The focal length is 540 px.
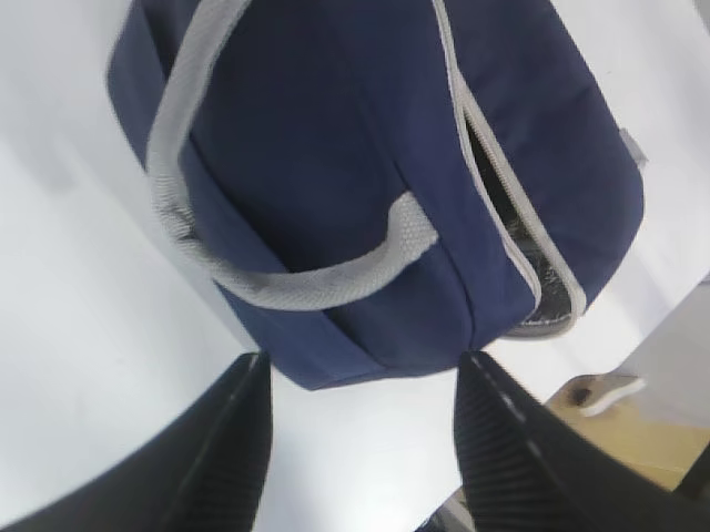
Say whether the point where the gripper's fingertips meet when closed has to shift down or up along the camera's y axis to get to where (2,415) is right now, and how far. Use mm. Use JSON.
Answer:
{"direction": "down", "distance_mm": 55}

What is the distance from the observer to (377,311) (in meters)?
0.25

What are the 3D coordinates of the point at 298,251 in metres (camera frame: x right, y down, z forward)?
(-0.026, 0.001, 0.257)

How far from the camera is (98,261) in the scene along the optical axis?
332mm

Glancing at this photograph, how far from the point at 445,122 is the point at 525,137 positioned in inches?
3.37

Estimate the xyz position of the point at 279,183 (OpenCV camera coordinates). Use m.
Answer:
(-0.034, -0.029, 0.244)

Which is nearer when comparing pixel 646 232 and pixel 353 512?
pixel 353 512

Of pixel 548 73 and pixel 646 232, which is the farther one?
pixel 646 232

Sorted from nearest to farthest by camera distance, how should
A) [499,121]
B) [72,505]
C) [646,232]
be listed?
[72,505]
[499,121]
[646,232]

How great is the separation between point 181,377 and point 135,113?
162 mm

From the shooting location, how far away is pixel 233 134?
246 millimetres

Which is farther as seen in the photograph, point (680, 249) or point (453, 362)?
point (680, 249)

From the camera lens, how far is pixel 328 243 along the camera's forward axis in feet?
0.79

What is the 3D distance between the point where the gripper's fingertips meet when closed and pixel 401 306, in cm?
12.0

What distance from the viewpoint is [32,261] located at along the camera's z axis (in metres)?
0.32

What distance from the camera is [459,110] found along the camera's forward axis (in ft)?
0.77

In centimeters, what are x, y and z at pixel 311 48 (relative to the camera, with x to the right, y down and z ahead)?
(-1.6, -7.4, 20.3)

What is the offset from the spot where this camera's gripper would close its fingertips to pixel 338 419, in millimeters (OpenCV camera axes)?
(-14, 86, 268)

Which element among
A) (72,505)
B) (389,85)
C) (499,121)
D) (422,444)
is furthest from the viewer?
(422,444)

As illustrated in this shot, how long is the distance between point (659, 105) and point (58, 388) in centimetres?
67.1

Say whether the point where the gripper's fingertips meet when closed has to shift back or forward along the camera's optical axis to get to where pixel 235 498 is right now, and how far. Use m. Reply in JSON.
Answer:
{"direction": "back", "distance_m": 0.030}

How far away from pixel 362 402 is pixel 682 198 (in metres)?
0.48

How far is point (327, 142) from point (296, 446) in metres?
0.23

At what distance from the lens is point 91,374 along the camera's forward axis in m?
0.32

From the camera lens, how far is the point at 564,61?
10.87 inches

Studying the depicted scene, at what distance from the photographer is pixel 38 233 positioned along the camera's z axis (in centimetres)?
31.9

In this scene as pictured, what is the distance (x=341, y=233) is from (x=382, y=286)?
0.100 ft
